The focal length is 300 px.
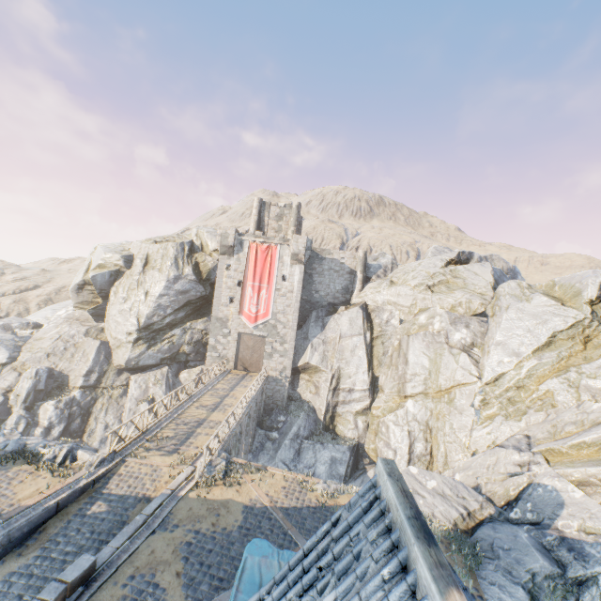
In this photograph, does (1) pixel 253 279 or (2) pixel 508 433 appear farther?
(1) pixel 253 279

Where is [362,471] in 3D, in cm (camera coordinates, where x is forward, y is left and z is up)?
(2369, -492, -1351)

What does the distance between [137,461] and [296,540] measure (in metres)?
7.84

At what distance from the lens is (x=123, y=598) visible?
759 centimetres

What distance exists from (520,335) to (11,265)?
92043 millimetres

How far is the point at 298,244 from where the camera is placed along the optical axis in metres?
30.9

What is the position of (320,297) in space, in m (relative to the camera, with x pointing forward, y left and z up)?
(34.19, -2.30, 0.37)

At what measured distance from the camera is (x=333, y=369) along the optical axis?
29.8 metres

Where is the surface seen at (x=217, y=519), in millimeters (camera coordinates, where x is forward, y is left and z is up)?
(10609, 2934, -7742)

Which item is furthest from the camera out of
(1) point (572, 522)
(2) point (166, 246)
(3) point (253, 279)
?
(2) point (166, 246)

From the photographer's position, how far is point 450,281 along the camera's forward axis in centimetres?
2980

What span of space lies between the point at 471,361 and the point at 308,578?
22316 mm

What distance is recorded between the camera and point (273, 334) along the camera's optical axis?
31344 millimetres

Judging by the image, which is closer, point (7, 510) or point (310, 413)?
point (7, 510)

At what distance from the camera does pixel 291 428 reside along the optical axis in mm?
27750

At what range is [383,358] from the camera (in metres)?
28.7

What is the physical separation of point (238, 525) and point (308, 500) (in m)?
3.08

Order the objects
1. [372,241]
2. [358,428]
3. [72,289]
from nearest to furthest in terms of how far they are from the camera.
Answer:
[358,428]
[72,289]
[372,241]

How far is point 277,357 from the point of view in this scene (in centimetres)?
3130

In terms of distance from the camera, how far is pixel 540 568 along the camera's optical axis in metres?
9.32

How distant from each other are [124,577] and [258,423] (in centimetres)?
2261

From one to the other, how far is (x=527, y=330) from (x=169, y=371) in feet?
105

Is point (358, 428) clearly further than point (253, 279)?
No
